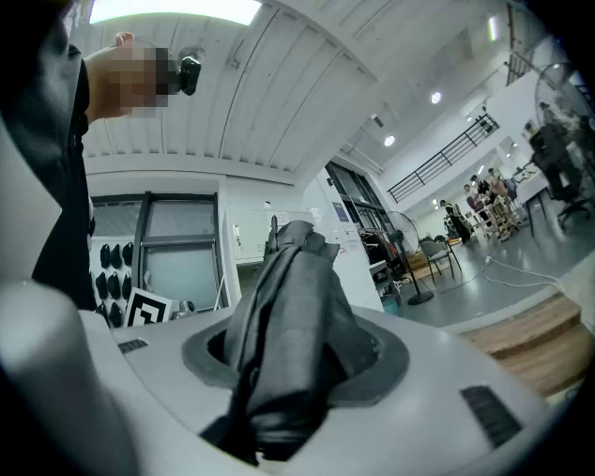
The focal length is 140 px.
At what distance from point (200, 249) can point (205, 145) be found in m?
1.304

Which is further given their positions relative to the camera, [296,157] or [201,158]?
[296,157]

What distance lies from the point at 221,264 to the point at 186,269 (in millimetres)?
418

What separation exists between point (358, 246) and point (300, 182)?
1561 millimetres

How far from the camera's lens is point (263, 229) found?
1134 mm

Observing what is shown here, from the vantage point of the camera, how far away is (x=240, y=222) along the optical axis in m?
1.055

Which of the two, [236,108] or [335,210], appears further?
[335,210]

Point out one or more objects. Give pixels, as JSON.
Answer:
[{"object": "umbrella", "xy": [293, 306]}]

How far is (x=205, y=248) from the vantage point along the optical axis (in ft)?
5.091

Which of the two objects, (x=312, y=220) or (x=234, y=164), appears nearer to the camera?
(x=312, y=220)

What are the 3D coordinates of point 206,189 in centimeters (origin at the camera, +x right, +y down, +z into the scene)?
(-126.6, -67.8, 172.1)

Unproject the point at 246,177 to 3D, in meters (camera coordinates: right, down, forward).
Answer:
(-0.765, -0.897, 1.950)

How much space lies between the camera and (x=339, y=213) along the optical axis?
107.83 inches

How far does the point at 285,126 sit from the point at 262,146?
42.8 cm

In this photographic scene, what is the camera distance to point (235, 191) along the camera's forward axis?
5.756ft

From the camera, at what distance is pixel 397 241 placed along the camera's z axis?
1914 millimetres

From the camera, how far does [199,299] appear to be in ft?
4.184

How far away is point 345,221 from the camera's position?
107.16 inches
